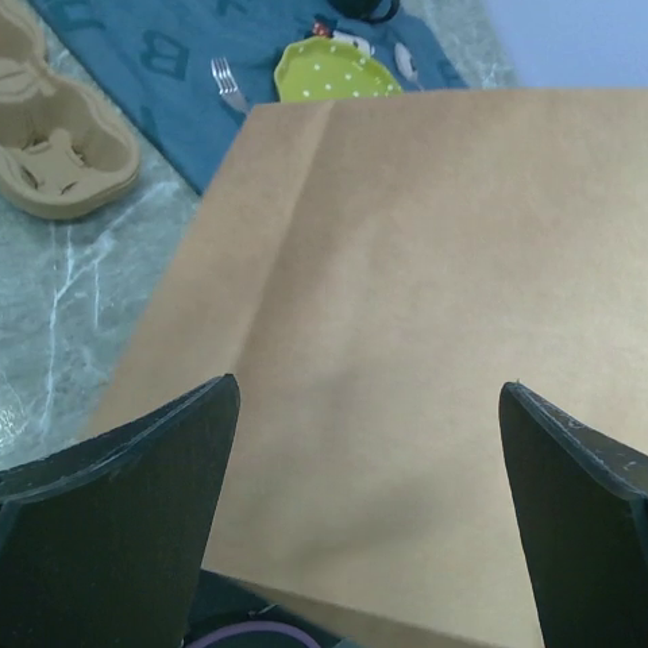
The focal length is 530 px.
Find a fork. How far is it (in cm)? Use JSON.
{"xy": [230, 93], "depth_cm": 56.5}
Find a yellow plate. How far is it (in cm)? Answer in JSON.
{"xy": [319, 68], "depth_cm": 64.2}
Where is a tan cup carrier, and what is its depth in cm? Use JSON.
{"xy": [46, 138], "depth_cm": 43.1}
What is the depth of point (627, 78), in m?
0.80
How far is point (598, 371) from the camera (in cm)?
25.0
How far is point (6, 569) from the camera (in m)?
0.06
